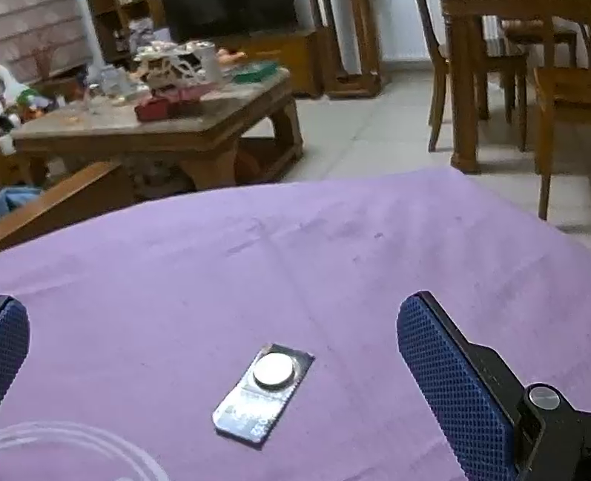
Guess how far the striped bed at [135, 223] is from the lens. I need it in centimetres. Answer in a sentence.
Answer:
I don't see a striped bed.
What's the camera's distance to the spot at pixel [233, 64] (centimetres)? Answer in a sentence.
Answer:
It's 217.5 centimetres away.
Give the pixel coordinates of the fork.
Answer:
This photo doesn't show any fork.
Estimate the camera's range to the spot at pixel [383, 140]. I need it in centimetres. Answer in a sentence.
Answer:
The camera is 243.3 centimetres from the spot at pixel [383, 140].
How far is the spot at pixel [242, 326] to the purple tablecloth at [354, 275] (centimetres)? Answer in a sentence.
Answer:
I get 7.5 centimetres.
